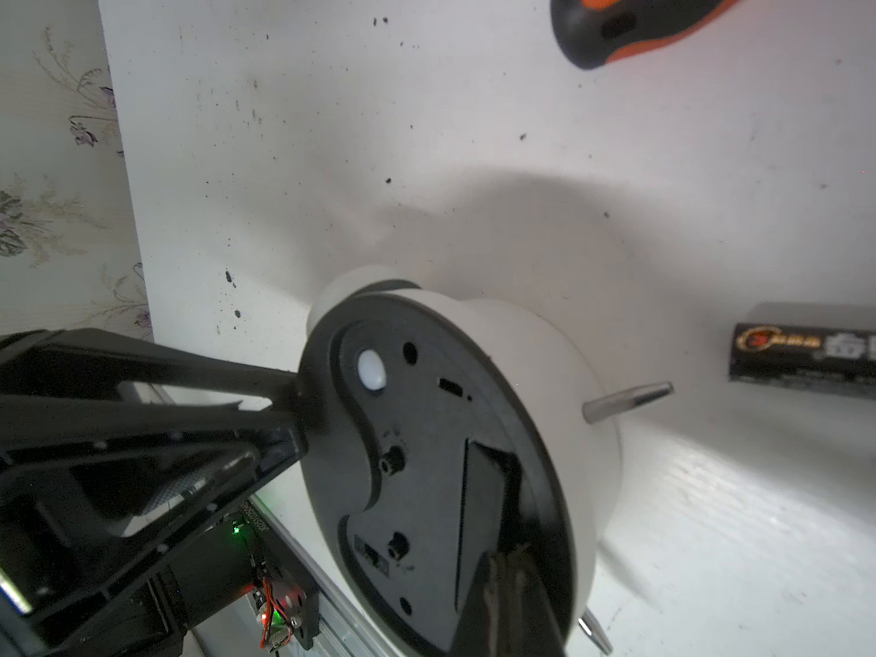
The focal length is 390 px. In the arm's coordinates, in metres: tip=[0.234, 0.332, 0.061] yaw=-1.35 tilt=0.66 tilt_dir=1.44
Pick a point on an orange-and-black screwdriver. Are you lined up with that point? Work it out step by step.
Orange-and-black screwdriver: pixel (605, 30)
Spot straight below the gripper: (510, 561)
Error right in the image ≈ 0.004 m
Error up in the image ≈ 0.117 m
Image right, in the arm's axes = (cos(yaw), sin(yaw)) = (cos(-1.35), sin(-1.35)) = (0.219, -0.976)
Image up, in the arm's axes = (-sin(yaw), cos(yaw)) = (0.976, 0.219)
Move = error right · image right + error up · image up = 0.004 · (0.219, -0.976) + 0.117 · (0.976, 0.219) = (0.115, 0.022) m
New position = tip + move = (0.234, 0.332) + (0.115, 0.022) = (0.349, 0.354) m
Length of the move = √(0.115² + 0.022²) = 0.117 m
Lined up (within 0.02 m)? 0.117 ≥ 0.02, so no
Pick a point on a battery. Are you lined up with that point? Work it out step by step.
Battery: pixel (800, 357)
Spot straight below the gripper: (510, 561)
Error right in the image ≈ 0.051 m
Error up in the image ≈ 0.049 m
Image right, in the arm's axes = (cos(yaw), sin(yaw)) = (cos(-1.35), sin(-1.35)) = (0.219, -0.976)
Image up, in the arm's axes = (-sin(yaw), cos(yaw)) = (0.976, 0.219)
Move = error right · image right + error up · image up = 0.051 · (0.219, -0.976) + 0.049 · (0.976, 0.219) = (0.059, -0.039) m
New position = tip + move = (0.234, 0.332) + (0.059, -0.039) = (0.293, 0.293) m
Length of the move = √(0.059² + (-0.039)²) = 0.071 m
Lined up (within 0.02 m)? 0.071 ≥ 0.02, so no
